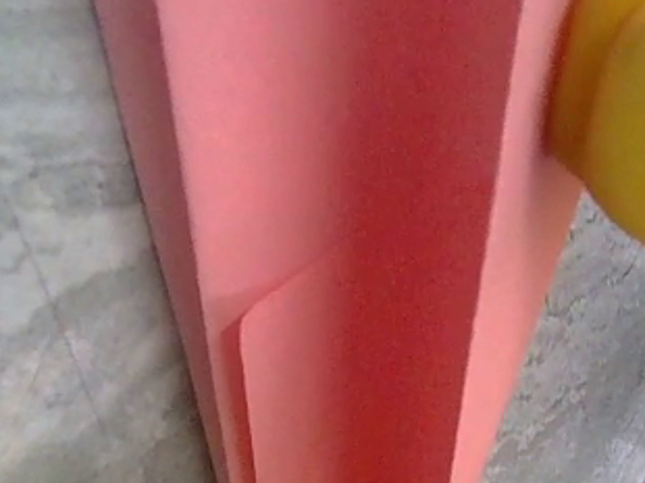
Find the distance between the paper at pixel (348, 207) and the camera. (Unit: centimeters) 6.8cm
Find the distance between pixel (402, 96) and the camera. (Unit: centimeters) 6.3cm
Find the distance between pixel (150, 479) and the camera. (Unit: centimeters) 6.8cm
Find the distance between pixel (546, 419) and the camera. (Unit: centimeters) 12.5cm
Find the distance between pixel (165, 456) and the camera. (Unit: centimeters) 6.9cm
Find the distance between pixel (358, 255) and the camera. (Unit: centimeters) 6.9cm
